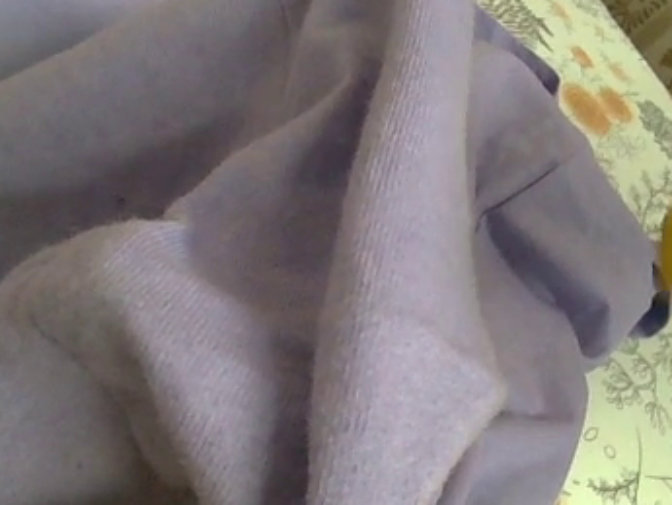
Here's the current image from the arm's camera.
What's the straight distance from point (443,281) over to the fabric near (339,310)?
approx 0.5in
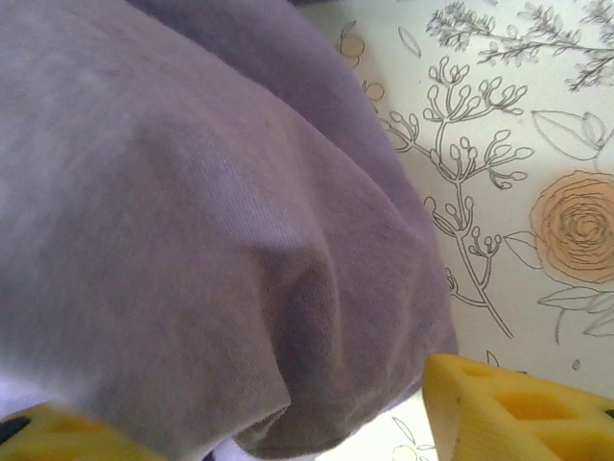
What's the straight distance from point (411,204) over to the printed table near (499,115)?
approx 1.9in
